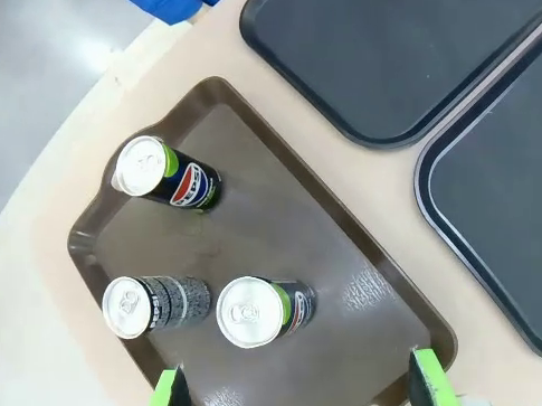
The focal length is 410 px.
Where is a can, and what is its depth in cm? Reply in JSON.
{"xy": [259, 309], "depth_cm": 28.6}
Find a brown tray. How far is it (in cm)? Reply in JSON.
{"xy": [274, 398], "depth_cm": 40.3}
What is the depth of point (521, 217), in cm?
33.9
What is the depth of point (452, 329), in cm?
33.9
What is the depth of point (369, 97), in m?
0.385
